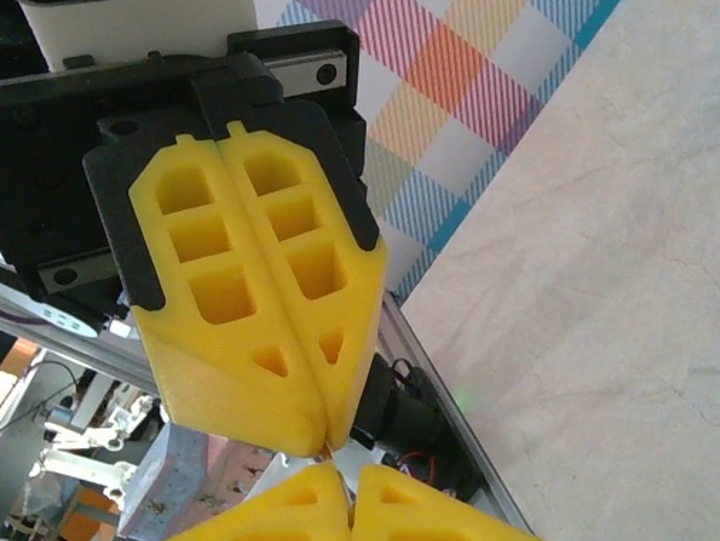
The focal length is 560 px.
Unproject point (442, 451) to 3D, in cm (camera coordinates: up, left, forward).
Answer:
(-18.1, -8.2, 55.6)

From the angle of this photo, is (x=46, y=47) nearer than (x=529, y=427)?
Yes

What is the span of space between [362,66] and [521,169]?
247mm

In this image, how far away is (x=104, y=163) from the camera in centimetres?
10.7

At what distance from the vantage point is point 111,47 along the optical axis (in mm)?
124

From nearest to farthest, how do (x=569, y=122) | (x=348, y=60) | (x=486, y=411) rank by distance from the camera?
(x=348, y=60), (x=486, y=411), (x=569, y=122)

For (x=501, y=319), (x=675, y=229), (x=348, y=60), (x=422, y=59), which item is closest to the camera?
(x=348, y=60)

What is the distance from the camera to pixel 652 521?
1.173 ft

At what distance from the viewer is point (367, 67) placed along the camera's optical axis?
2.463 feet

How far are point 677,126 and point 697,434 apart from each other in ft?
0.95

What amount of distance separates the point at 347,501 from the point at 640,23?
720 millimetres

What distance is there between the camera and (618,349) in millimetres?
448

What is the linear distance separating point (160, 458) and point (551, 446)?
658mm

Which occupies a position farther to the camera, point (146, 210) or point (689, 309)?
point (689, 309)

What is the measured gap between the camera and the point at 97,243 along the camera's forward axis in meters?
0.15

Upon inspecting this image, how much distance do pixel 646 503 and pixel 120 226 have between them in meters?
0.39

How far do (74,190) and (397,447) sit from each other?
1.570 feet

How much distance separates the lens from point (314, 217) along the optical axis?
11.4cm

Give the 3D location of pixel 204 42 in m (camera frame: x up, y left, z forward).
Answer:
(0.055, 0.038, 0.136)

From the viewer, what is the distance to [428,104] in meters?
0.78

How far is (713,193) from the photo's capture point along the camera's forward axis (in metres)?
0.45

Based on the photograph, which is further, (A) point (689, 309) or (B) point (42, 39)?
(A) point (689, 309)

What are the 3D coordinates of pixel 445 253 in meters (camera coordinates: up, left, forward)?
(0.023, -0.116, 0.771)
